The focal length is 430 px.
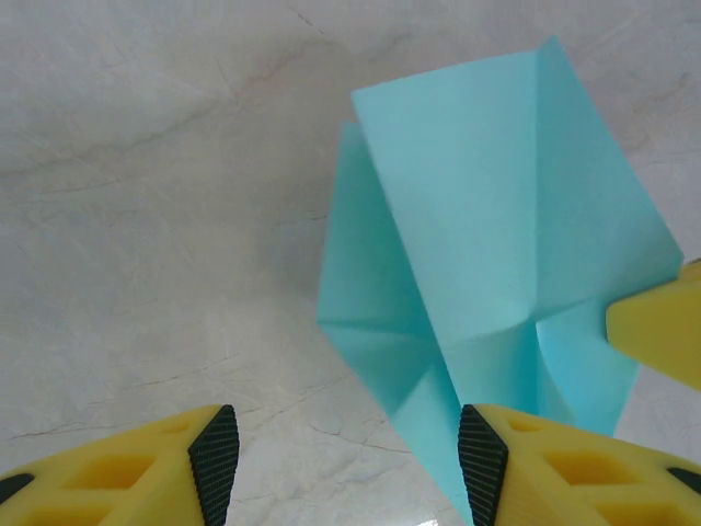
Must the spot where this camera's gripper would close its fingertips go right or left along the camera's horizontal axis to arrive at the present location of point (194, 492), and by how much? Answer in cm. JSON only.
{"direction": "left", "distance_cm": 2.5}

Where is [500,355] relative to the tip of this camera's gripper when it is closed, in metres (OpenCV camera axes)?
(0.052, -0.004, 0.052)

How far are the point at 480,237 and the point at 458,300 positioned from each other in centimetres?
2.3

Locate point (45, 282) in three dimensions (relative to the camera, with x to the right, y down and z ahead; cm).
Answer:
(-12.3, 0.7, 17.5)

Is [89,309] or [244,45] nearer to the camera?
[89,309]

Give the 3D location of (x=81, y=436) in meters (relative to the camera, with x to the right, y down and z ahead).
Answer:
(-0.105, 0.069, 0.170)

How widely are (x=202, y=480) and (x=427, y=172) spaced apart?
0.108m

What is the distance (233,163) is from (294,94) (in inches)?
2.09

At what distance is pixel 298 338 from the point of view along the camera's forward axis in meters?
0.209

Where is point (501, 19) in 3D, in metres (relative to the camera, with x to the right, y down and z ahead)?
(0.110, -0.172, 0.299)

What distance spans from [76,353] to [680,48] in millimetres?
507

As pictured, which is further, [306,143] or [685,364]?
[306,143]

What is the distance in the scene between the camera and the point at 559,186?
0.147 metres

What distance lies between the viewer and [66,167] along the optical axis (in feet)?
0.606

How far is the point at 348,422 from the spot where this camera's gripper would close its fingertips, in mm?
126

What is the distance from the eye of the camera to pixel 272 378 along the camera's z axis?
0.660 feet

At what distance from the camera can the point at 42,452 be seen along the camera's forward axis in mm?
165

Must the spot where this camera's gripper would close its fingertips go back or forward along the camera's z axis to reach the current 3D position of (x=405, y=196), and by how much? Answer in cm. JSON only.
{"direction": "forward", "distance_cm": 4.6}

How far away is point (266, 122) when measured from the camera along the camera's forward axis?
0.729ft

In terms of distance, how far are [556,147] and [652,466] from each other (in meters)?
0.114

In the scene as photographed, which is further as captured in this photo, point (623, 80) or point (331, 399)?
point (623, 80)

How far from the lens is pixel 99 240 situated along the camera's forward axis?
185mm

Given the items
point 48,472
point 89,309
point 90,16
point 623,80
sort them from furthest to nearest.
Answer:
point 623,80
point 90,16
point 89,309
point 48,472

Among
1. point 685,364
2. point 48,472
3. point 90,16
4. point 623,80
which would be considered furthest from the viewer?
point 623,80

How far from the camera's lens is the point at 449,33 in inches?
10.99

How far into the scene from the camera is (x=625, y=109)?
0.334 meters

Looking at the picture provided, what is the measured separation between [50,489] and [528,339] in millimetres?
136
